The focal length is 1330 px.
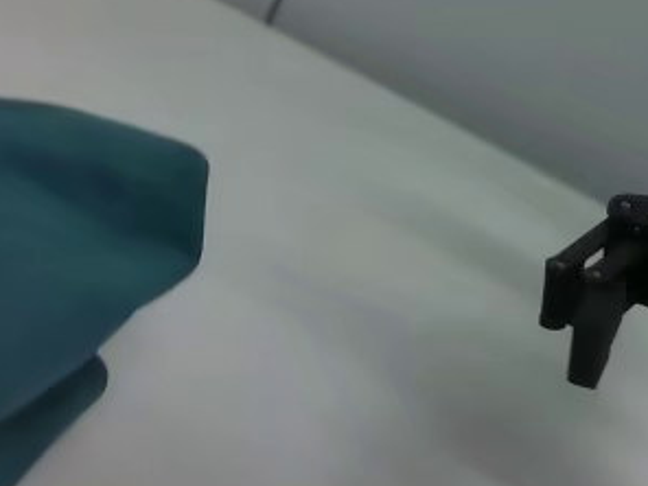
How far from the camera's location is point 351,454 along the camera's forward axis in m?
0.427

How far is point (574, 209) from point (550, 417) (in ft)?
0.991

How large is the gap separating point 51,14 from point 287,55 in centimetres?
17.2

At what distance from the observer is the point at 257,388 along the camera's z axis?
0.439m

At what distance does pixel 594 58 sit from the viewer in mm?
880

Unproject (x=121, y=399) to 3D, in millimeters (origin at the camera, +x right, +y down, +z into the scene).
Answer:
(-59, 45, 398)

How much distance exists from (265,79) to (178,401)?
14.69 inches

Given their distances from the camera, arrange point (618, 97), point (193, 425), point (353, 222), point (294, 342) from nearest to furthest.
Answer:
1. point (193, 425)
2. point (294, 342)
3. point (353, 222)
4. point (618, 97)

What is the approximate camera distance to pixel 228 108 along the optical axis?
2.247ft

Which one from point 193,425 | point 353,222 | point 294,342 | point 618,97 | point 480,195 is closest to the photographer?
point 193,425

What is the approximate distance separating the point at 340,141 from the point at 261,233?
17.1cm

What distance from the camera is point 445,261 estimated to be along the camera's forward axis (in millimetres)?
621

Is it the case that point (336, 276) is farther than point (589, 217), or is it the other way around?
point (589, 217)

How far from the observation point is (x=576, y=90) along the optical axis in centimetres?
88.9

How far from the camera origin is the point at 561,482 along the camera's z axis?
18.56 inches

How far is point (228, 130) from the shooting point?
65.4cm

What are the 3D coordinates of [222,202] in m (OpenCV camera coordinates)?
(-0.043, -0.017, 0.564)

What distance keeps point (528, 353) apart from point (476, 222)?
14.1 centimetres

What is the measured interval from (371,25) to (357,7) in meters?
0.015

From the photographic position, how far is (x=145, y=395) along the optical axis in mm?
407

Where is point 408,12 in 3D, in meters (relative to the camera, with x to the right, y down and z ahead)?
(0.058, -0.159, 0.906)

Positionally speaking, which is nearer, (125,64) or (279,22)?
(125,64)

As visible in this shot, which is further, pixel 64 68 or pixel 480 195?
pixel 480 195
